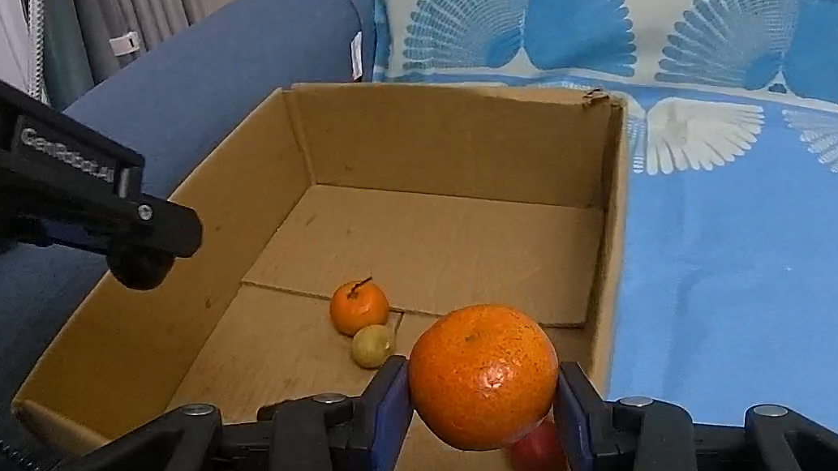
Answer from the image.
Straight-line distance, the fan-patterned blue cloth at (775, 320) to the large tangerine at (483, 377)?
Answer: ~36.2 centimeters.
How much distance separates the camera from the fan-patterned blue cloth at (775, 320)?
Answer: ~41.2 centimeters.
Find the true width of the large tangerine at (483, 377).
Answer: ~3.3 centimeters.
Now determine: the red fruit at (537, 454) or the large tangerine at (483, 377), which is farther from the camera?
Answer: The red fruit.
